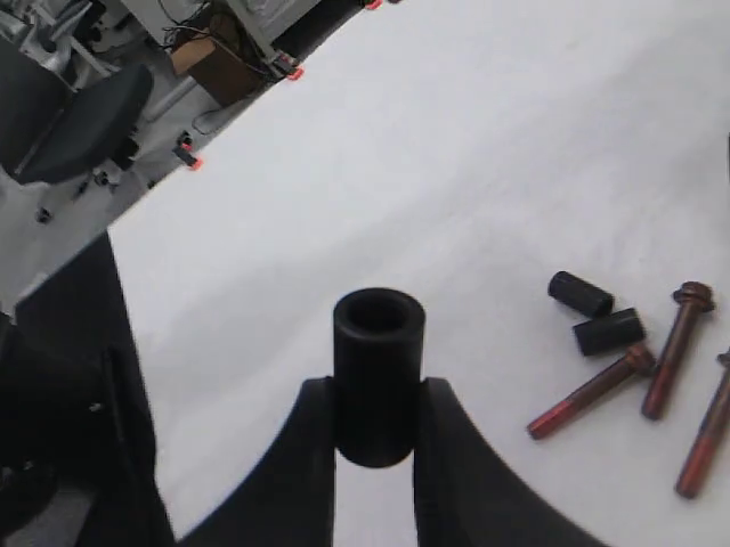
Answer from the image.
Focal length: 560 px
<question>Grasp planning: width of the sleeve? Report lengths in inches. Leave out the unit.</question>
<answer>0.7</answer>
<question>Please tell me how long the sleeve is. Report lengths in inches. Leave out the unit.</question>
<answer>1.4</answer>
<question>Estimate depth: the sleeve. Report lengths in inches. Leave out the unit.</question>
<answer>4.0</answer>
